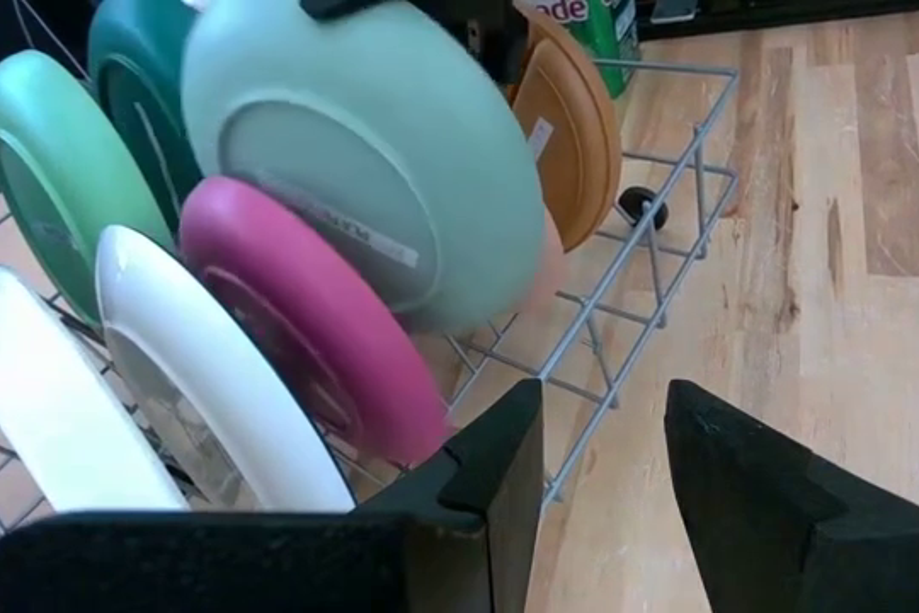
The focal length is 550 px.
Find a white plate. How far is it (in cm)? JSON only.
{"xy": [94, 465], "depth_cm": 17.4}
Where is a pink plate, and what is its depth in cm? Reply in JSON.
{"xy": [327, 334], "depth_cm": 23.8}
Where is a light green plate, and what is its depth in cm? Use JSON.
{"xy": [70, 181], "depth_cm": 35.0}
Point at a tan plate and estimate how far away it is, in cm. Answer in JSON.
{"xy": [562, 104], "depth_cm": 33.6}
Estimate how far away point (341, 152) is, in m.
0.24
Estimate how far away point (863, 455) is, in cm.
32.9
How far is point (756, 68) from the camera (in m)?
0.59
